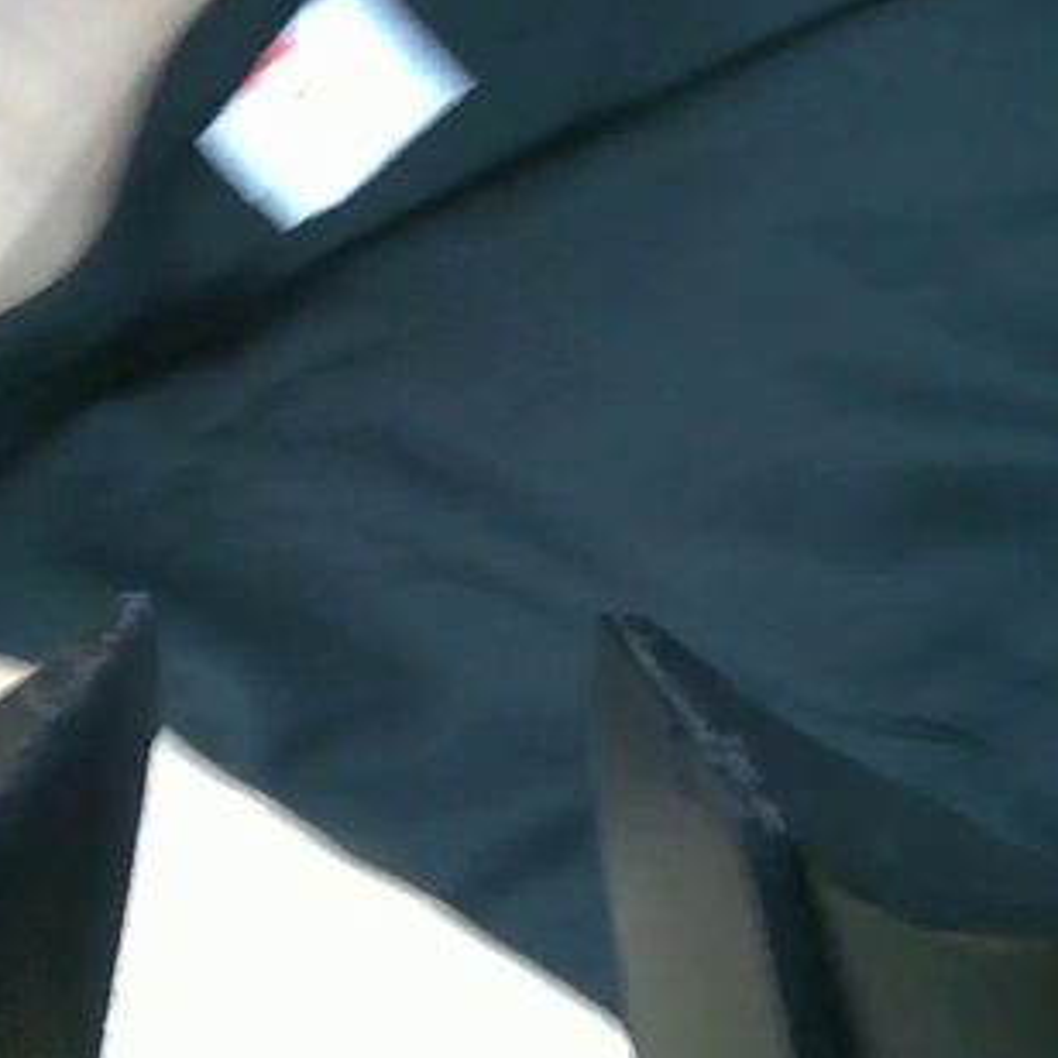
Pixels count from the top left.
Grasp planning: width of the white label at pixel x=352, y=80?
26 millimeters.
